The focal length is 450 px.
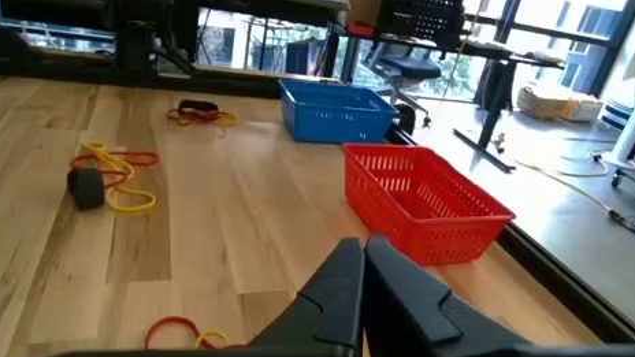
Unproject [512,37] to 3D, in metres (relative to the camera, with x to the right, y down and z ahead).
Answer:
(1.900, -1.372, 4.280)

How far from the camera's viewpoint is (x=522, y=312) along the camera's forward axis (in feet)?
1.174

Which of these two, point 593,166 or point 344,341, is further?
point 593,166

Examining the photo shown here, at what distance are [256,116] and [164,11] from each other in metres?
0.198

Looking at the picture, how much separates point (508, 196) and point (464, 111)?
144.6cm

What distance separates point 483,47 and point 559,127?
7.144 ft

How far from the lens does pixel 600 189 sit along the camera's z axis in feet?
10.104

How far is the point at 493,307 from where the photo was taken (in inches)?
14.09

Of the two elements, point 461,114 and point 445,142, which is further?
point 461,114

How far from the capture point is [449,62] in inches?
152.04

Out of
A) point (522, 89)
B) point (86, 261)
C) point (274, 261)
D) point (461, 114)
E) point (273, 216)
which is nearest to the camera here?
point (86, 261)

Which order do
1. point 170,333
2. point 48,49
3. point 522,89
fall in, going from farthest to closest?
point 522,89
point 48,49
point 170,333

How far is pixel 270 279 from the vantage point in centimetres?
34.0

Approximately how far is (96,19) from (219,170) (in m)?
0.662

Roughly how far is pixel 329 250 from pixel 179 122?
0.310 meters

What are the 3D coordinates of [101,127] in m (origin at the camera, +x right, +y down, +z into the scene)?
(-0.255, -0.060, 0.527)

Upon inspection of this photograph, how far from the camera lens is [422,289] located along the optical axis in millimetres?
75

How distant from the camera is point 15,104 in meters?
0.547

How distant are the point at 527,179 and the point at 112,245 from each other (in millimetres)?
3085

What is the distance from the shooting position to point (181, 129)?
0.567m

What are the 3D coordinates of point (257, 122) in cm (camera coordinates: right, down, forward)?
(-8.6, -8.1, 64.5)

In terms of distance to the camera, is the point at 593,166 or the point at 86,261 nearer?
the point at 86,261

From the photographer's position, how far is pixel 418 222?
0.348m
